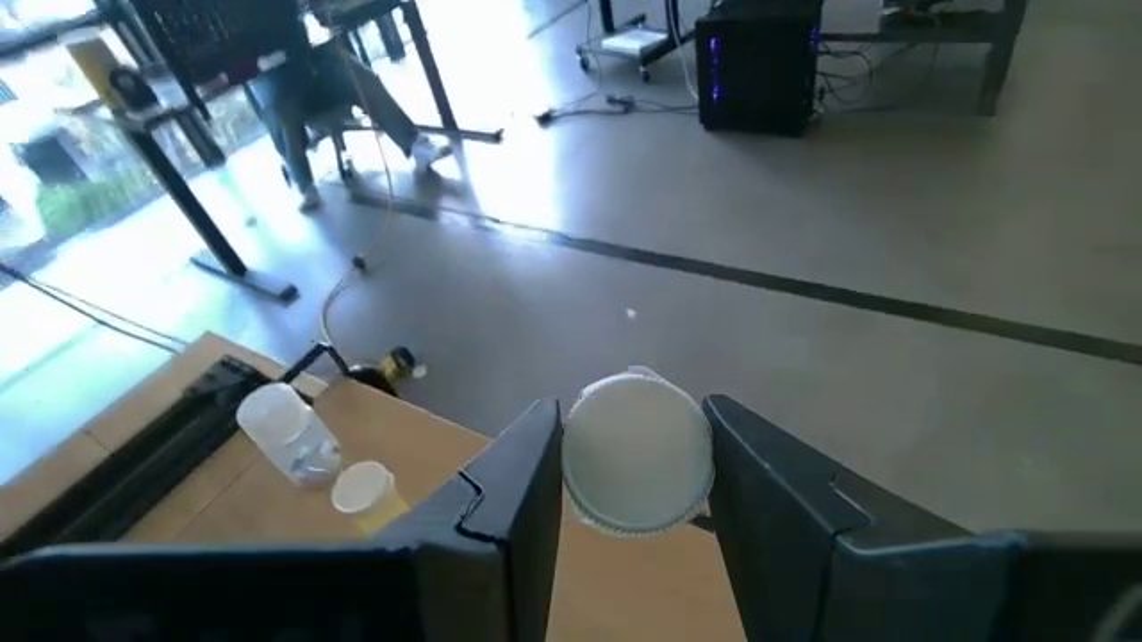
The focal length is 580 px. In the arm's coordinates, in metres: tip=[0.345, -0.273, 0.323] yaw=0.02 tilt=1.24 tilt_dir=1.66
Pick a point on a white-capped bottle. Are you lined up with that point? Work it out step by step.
White-capped bottle: at (637, 453)
Going straight down, the gripper lands at: (637, 420)
Offset right in the picture ≈ 0.000 m
Offset up in the picture ≈ -0.013 m
Picture right, in the arm's axes = (cos(yaw), sin(yaw)) = (cos(0.02), sin(0.02)) = (1.000, 0.020)
Picture up, in the arm's axes = (-sin(yaw), cos(yaw)) = (-0.020, 1.000)
Move = offset right · picture right + offset up · picture up = 0.000 · (1.000, 0.020) + (-0.013) · (-0.020, 1.000) = (0.000, -0.013) m
New position = tip + move = (0.345, -0.273) + (0.000, -0.013) = (0.345, -0.286) m
Length of the move = √(0.000² + (-0.013)²) = 0.013 m
Lined up (within 0.02 m)? 0.013 < 0.02, so yes
